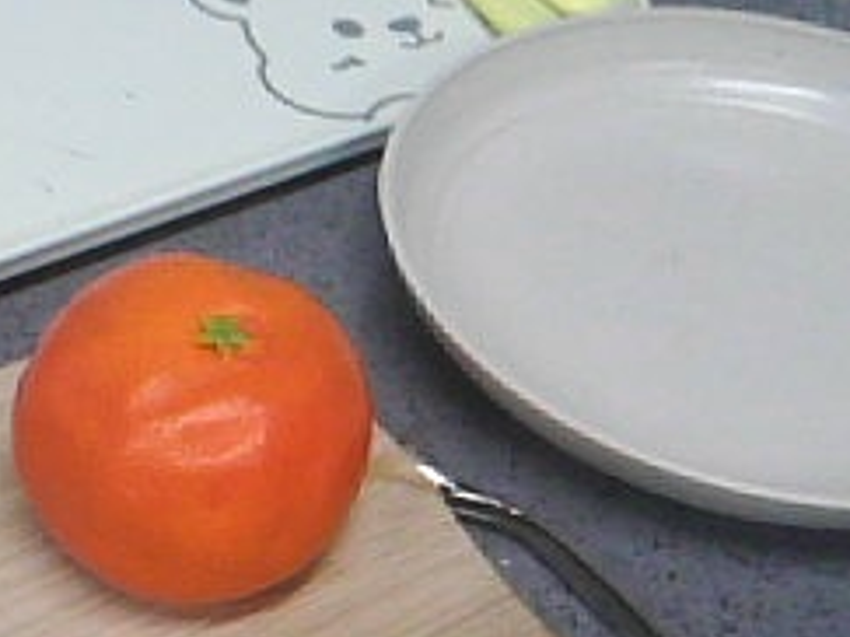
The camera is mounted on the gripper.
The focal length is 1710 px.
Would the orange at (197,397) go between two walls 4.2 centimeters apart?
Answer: No
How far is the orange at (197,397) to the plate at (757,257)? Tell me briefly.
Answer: Just about 20.8 centimeters.
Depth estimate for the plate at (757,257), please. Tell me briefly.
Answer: The depth is 46.6 centimeters.
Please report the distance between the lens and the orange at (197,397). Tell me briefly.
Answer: It's 32.2 centimeters away.
